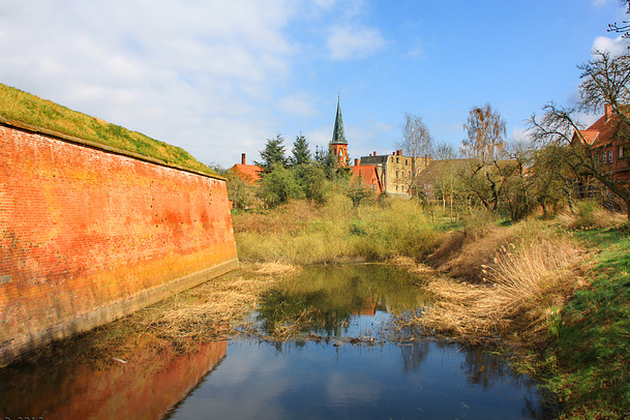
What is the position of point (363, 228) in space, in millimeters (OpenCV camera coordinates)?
(3179, 1181, 27008)

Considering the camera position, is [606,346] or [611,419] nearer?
[611,419]

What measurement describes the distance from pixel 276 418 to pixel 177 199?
11.1 metres

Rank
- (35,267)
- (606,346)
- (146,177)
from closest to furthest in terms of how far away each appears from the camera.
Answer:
(606,346)
(35,267)
(146,177)

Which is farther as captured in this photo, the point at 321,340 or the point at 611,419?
the point at 321,340

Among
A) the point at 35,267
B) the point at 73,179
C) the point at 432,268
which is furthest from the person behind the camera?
the point at 432,268

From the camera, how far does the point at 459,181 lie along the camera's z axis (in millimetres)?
33415

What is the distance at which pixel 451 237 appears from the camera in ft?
72.6

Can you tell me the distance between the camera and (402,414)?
255 inches

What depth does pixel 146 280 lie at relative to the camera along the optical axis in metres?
12.5

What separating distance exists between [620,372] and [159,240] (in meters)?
12.5

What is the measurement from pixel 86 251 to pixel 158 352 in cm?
302

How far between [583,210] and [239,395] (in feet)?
55.0

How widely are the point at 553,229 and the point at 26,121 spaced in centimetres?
1525

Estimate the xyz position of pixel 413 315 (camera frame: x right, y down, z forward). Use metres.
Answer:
(2.94, 3.13, 12.35)

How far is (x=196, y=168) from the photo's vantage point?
18326 mm

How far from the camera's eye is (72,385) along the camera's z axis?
720 centimetres

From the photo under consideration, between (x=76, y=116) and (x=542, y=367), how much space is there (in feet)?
42.3

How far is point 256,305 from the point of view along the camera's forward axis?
1336cm

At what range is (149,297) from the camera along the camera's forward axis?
40.9ft

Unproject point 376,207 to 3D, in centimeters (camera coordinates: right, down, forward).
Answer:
(439, -19, 2969)

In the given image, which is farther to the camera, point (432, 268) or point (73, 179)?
point (432, 268)

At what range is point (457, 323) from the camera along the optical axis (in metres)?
10.5
